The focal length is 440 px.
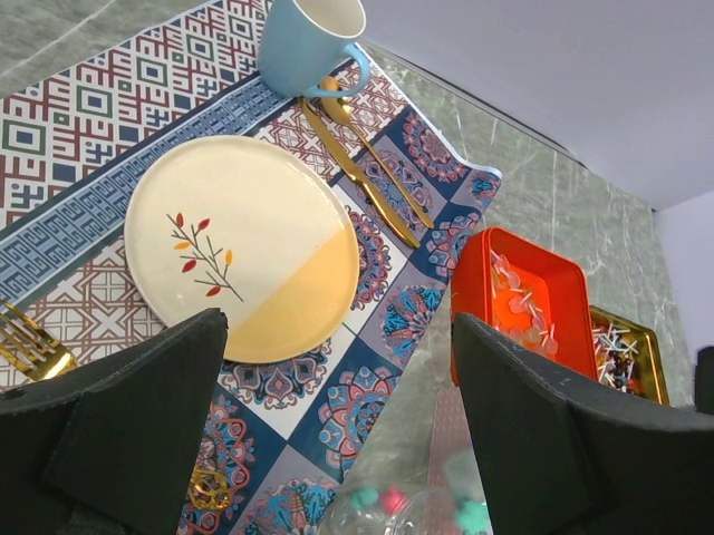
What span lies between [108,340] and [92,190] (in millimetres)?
118

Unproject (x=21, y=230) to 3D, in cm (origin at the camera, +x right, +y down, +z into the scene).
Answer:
(-23.2, -2.8, 30.0)

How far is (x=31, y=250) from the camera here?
11.79 inches

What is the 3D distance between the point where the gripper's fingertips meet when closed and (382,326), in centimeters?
29.5

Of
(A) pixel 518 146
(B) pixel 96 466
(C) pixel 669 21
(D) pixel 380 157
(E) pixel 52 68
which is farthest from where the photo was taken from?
(A) pixel 518 146

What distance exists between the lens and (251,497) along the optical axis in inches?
12.85

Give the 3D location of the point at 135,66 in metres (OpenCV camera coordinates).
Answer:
(-0.195, -0.181, 0.384)

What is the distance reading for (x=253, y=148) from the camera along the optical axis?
412mm

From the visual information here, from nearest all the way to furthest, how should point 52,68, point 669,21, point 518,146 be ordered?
point 52,68 → point 669,21 → point 518,146

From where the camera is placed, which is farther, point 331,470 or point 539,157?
point 539,157

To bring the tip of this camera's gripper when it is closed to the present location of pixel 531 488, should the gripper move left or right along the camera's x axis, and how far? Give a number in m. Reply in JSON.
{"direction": "right", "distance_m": 0.040}

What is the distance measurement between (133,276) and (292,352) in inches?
5.39

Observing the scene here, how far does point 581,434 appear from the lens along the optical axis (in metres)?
0.065

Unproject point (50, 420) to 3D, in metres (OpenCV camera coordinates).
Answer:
(-0.045, 0.022, 0.064)

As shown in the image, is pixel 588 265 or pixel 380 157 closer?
pixel 380 157

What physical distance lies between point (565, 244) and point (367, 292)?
0.398 meters

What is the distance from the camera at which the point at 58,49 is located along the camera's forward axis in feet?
1.157

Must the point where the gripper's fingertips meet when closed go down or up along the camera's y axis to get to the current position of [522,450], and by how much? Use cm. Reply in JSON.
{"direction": "down", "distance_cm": 1.9}

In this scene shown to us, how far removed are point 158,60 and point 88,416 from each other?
0.413 meters

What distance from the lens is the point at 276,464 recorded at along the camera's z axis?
0.344 m

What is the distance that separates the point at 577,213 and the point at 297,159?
0.527 meters

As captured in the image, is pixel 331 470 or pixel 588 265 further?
pixel 588 265

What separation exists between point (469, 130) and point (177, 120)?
414 millimetres

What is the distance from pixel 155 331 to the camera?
326 millimetres

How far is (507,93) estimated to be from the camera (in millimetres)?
681

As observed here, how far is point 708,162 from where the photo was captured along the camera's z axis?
0.792m

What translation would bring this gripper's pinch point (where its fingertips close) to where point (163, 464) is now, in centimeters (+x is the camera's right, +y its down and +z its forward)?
(-4.0, 2.8, -4.7)
